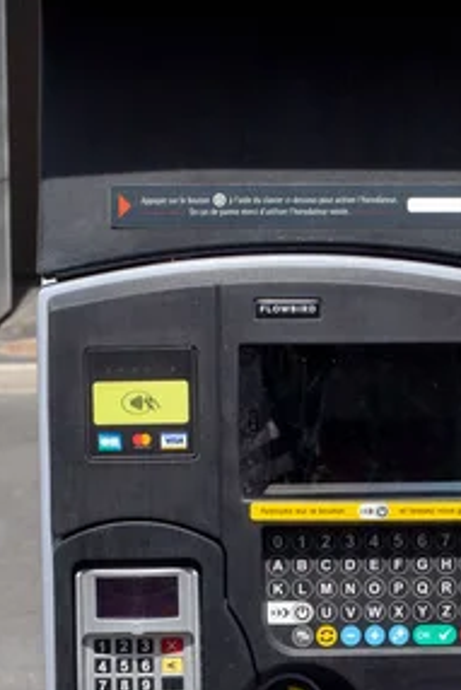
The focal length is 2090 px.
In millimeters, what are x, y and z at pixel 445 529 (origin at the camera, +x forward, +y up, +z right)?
(3045, -270, 315)

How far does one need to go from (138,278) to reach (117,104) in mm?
268

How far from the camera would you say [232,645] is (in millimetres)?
3054

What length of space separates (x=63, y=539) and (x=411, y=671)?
0.55m

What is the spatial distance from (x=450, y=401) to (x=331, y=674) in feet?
1.44

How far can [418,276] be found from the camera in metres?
3.00

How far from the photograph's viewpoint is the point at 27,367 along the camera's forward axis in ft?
44.1

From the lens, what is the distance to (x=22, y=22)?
18.1 m

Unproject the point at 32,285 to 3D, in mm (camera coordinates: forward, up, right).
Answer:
(17077, 476, -1601)

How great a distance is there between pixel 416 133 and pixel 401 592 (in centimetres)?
67

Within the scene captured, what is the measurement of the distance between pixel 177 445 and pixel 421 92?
24.8 inches

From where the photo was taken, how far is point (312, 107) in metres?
3.08

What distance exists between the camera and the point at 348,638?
9.99 feet

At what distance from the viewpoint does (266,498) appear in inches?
119

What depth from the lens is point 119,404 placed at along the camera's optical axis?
3.04m

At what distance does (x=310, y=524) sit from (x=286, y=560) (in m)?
0.07

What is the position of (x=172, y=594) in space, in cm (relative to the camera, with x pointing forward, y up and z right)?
(306, -37, -9)

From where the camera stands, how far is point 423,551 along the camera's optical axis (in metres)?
3.05
